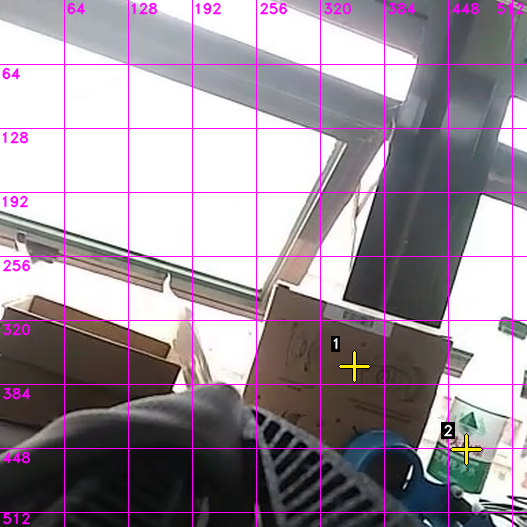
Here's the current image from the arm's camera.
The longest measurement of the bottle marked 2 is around 155mm.
